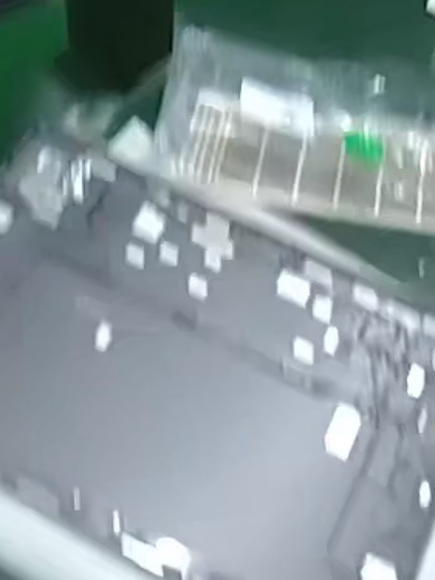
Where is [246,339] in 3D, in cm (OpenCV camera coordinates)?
(1.4, 2.3, 41.5)

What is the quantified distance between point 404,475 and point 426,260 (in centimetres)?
11.4

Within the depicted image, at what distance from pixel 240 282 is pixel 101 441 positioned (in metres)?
0.10

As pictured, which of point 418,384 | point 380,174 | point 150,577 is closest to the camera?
point 150,577

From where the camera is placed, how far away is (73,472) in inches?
14.70

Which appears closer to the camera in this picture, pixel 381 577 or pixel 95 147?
pixel 381 577

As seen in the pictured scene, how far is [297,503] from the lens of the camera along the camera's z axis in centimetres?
38.4

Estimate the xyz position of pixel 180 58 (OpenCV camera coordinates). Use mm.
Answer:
(-19, -121, 441)

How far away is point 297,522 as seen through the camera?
0.38 metres

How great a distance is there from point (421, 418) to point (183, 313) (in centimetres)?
11.9

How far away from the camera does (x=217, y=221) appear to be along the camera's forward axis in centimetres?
43.8

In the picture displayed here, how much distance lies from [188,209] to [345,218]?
0.276 ft

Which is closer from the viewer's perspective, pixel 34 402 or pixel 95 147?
pixel 34 402

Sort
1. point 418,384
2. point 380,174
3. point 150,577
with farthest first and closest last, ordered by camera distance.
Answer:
point 380,174
point 418,384
point 150,577

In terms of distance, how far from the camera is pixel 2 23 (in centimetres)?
49.3

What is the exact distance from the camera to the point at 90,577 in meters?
0.36

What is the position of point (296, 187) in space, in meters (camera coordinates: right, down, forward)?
(0.042, -0.055, 0.463)

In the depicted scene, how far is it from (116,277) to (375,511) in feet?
0.52

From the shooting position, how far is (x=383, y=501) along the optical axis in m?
0.39

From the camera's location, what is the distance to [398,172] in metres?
0.47

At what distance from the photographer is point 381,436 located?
1.308 ft

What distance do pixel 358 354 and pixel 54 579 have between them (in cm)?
16.8
